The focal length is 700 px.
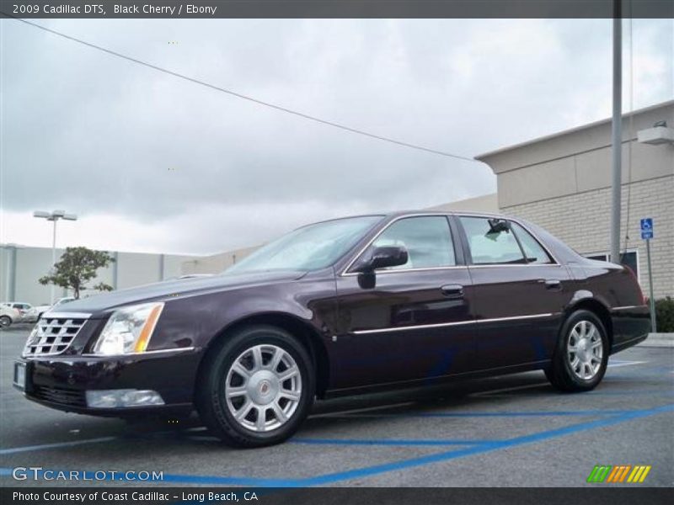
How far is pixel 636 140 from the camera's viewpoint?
16.2 metres

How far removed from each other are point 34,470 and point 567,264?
4.44 meters

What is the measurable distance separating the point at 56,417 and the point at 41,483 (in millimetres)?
2122

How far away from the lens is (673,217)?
1553 cm

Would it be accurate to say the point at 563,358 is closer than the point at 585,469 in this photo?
No

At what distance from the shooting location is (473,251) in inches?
217

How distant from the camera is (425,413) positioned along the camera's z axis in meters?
5.22

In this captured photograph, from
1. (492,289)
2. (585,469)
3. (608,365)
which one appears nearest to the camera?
(585,469)

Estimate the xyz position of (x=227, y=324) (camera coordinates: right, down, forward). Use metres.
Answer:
(-0.64, 0.42, 4.14)

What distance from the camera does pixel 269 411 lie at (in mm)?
4250

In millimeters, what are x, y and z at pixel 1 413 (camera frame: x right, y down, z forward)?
(-2727, 1311, 5707)

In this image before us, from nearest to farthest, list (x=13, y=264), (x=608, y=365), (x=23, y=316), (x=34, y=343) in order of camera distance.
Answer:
(x=34, y=343), (x=608, y=365), (x=23, y=316), (x=13, y=264)

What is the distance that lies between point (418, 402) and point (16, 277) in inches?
2346

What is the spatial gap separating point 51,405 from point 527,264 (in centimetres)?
376

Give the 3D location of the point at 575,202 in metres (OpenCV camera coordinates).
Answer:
(6.05, -1.27, 17.80)

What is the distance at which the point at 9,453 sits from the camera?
4254 millimetres

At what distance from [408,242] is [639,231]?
12.8m

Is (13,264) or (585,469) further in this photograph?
(13,264)

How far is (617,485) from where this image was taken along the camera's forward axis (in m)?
3.37

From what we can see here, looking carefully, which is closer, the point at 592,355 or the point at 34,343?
the point at 34,343

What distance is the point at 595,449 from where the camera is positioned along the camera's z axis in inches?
156

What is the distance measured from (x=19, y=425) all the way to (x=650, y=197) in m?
14.7

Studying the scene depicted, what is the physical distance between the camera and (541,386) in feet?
21.0
